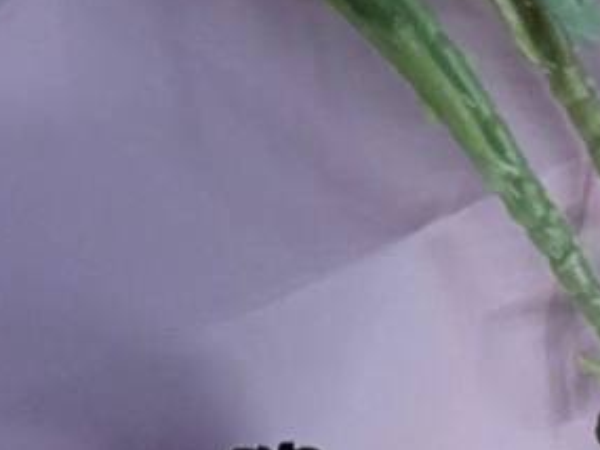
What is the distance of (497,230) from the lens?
13.7cm

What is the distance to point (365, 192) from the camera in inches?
4.99

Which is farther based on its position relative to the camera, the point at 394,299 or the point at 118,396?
the point at 394,299

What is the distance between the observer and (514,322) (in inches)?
5.42

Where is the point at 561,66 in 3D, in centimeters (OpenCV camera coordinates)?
(4.5, -2.6, 11.6)

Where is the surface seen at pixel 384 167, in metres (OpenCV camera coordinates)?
(0.015, -0.010, 0.128)

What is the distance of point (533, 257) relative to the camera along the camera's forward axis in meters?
0.140

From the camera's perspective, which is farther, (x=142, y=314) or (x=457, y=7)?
(x=457, y=7)

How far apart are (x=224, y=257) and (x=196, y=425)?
1.09 inches

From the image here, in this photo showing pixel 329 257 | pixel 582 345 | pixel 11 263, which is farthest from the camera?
pixel 582 345

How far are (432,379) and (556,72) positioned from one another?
0.059 meters

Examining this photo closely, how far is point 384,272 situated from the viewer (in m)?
0.127

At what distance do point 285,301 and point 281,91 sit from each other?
1.41 inches

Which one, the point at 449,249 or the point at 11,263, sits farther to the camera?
the point at 449,249

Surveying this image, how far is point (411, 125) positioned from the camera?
0.131 metres

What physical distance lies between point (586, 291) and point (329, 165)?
51 mm

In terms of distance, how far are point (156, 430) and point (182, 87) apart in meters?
0.056

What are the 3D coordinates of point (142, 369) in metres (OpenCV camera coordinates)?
(-0.024, 0.023, 0.109)

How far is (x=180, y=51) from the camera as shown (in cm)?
11.5

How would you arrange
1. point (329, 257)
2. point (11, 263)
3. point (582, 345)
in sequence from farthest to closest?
point (582, 345)
point (329, 257)
point (11, 263)

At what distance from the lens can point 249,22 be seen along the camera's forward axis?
0.395 ft

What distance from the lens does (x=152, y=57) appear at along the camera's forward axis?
0.113 meters
